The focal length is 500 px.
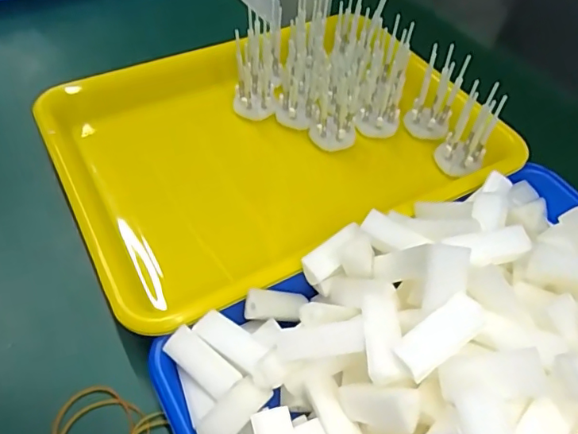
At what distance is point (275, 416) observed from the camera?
253 millimetres

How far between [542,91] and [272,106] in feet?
3.800

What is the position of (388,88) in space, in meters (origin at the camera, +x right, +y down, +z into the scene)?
(0.082, -0.106, 0.414)

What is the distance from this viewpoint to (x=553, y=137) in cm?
143.8

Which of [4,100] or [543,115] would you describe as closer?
[4,100]

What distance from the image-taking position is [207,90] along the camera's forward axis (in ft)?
1.551

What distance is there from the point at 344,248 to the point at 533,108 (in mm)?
1307

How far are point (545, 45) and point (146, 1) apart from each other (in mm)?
1054

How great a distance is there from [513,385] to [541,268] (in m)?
0.069

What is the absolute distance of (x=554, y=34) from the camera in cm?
120.6

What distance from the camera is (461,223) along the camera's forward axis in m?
0.295

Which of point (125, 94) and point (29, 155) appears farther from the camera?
point (29, 155)

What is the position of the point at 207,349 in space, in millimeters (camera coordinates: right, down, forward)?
(-45, 73, 279)

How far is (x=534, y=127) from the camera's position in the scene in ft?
4.706

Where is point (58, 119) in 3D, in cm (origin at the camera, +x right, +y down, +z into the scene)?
(-19.3, -8.1, 41.9)

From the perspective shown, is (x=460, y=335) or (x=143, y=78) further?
(x=143, y=78)

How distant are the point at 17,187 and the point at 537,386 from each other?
1.945ft

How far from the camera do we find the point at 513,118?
1430 millimetres

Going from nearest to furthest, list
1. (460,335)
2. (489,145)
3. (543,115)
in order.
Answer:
1. (460,335)
2. (489,145)
3. (543,115)

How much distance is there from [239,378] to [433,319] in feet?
0.351

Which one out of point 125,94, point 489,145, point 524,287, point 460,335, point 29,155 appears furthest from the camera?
point 29,155

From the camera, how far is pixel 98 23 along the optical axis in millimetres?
579

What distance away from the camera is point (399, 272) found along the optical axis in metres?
0.286
